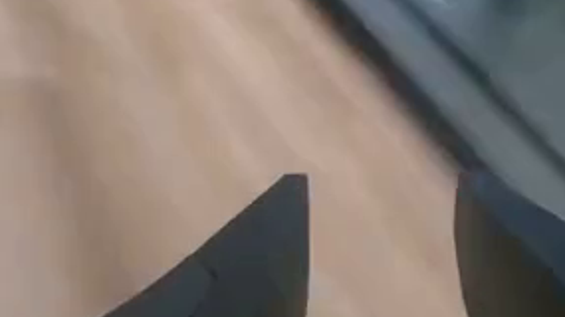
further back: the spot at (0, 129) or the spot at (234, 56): spot at (234, 56)
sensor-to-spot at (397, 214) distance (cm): 46.3
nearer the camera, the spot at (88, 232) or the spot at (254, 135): spot at (88, 232)
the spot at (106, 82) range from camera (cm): 50.0
